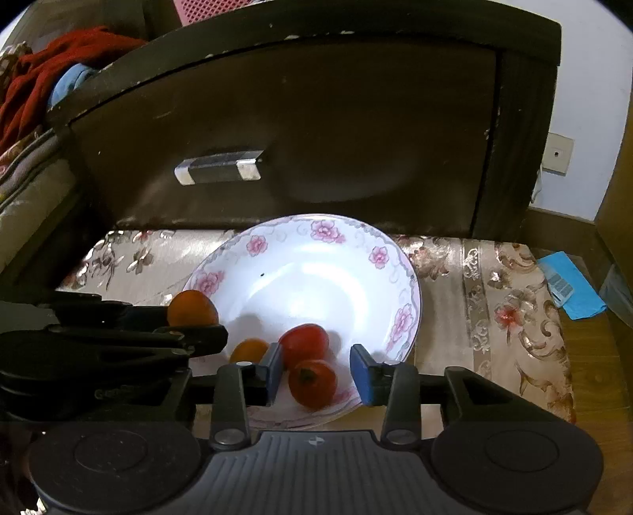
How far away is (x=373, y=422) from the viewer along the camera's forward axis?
0.546 ft

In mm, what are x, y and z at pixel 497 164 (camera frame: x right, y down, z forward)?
(138, -88, 184)

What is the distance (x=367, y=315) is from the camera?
210 mm

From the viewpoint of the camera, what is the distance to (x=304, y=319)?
8.76 inches

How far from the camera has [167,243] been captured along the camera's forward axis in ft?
1.025

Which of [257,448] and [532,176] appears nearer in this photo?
[257,448]

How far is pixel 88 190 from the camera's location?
1.022 ft

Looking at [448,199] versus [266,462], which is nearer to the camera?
[266,462]

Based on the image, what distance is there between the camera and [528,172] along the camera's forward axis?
0.178m

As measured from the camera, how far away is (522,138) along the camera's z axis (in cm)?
16.0

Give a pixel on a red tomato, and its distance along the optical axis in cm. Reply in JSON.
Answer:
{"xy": [313, 382], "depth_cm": 15.1}

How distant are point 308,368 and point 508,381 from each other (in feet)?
0.453

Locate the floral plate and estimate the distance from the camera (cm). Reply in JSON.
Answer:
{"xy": [400, 277], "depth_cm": 20.3}

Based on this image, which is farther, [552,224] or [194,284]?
[552,224]

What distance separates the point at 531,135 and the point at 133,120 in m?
0.357

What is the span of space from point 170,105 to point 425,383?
0.924ft

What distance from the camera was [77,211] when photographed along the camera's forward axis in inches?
13.00

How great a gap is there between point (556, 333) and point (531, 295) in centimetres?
4.1

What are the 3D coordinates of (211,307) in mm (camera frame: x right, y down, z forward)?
(-72, 19, 186)
